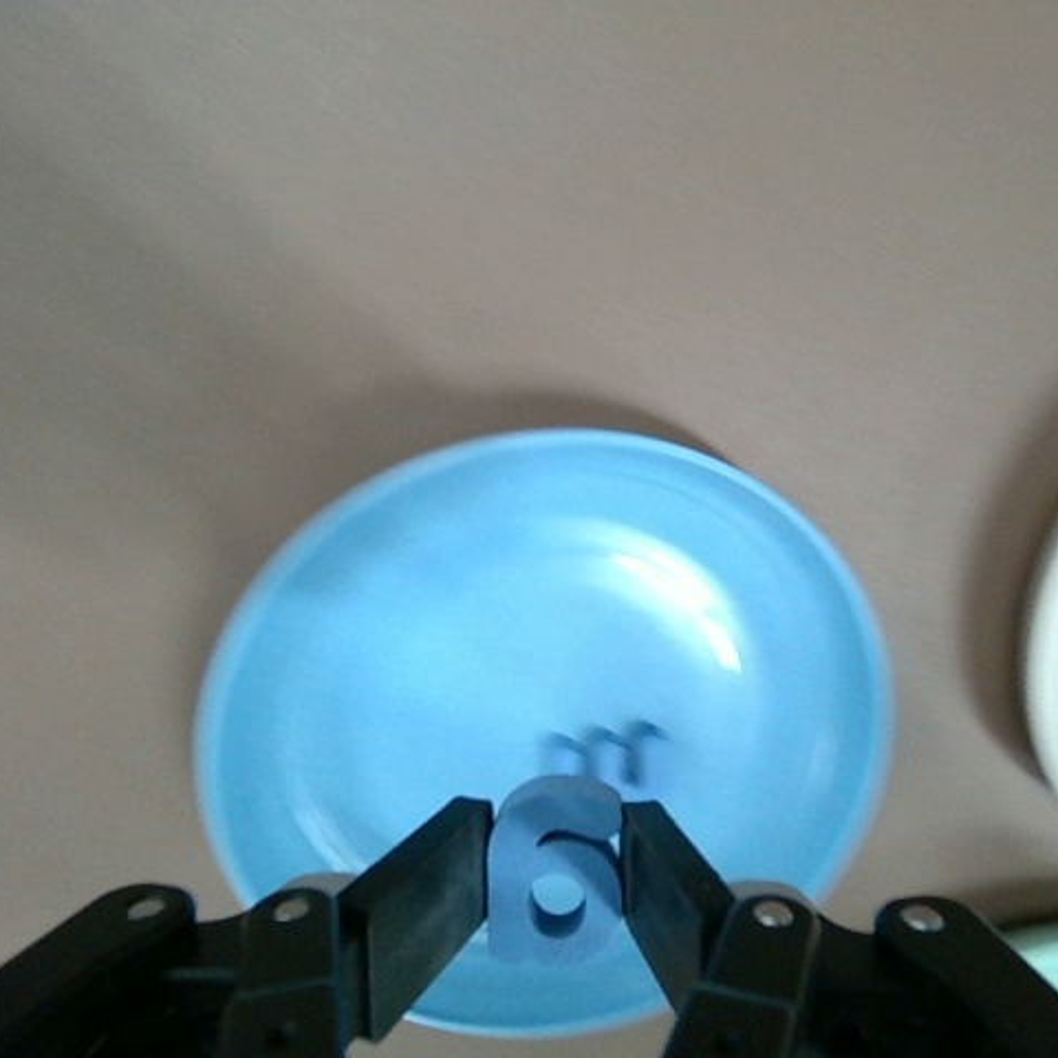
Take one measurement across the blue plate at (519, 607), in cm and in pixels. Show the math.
Actual span ~ 18.8 cm
Edges: (210, 666), (884, 663)
Span in pixels = sqrt((884 - 210)**2 + (666 - 663)**2) = 674 px
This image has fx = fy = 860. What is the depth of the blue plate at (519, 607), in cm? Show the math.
Depth = focal length * actual span / span in pixels = 860 * 18.8 / 674 = 24.0 cm
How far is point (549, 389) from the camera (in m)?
0.240
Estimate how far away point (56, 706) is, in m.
0.243
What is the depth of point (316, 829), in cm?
25.5
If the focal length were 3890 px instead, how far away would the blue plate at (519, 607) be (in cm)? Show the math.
Depth = focal length * actual span / span in pixels = 3890 * 18.8 / 674 = 108.5 cm
